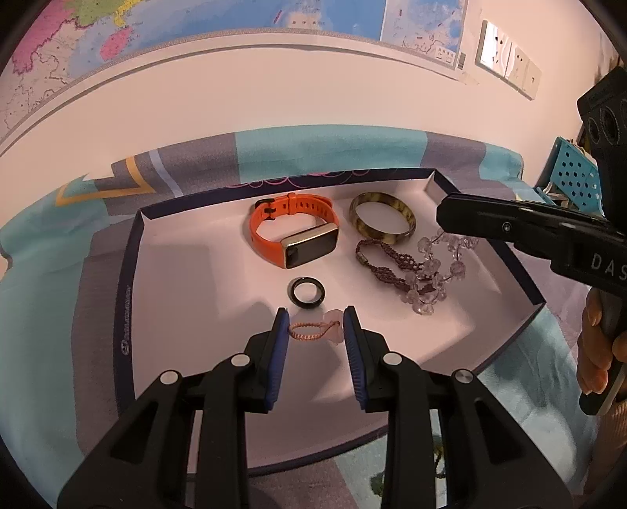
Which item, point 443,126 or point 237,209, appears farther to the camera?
point 443,126

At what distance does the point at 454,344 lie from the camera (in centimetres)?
14.0

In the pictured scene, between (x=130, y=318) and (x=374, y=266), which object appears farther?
(x=374, y=266)

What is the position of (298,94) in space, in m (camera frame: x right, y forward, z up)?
(-0.018, 0.217, 0.169)

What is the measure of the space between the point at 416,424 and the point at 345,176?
197 mm

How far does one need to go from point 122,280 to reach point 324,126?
0.248 m

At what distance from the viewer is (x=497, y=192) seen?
0.937ft

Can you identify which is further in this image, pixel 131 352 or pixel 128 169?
pixel 128 169

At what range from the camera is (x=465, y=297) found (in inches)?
6.53

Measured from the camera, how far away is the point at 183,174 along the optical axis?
0.704 ft

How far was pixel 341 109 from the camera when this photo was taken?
24.4 cm

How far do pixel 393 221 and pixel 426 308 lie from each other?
89mm

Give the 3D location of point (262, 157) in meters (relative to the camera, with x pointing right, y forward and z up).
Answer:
(-0.055, 0.235, 0.101)

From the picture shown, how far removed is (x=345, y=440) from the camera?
9.9 cm

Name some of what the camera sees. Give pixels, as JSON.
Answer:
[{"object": "clear crystal bead strand", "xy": [423, 304]}, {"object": "orange watch band", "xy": [270, 238]}, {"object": "pink braided bracelet", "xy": [309, 324]}, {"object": "mottled bangle", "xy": [380, 197]}, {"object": "purple braided bracelet", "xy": [385, 255]}, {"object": "black ring", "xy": [307, 302]}]

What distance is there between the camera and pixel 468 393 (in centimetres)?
5.5

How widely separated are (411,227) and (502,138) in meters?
0.408

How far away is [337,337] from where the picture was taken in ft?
0.418
